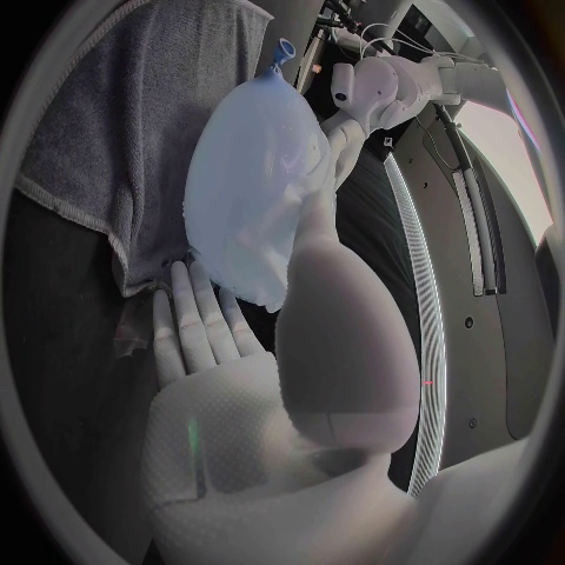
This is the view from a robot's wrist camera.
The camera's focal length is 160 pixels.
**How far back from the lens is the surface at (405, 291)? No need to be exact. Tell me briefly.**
1.08 metres, roughly.

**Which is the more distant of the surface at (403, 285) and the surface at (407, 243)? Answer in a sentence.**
The farther one is the surface at (407, 243).

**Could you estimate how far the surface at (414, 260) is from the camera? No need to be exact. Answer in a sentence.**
That's 1.19 metres.

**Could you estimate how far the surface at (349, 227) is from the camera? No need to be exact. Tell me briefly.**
Looks like 1.06 metres.

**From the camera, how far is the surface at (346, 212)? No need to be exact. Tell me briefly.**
1.11 metres or so.

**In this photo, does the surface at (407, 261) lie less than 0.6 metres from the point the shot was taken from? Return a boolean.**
False

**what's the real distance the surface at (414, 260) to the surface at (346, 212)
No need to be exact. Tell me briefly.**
Estimated: 0.84 metres.

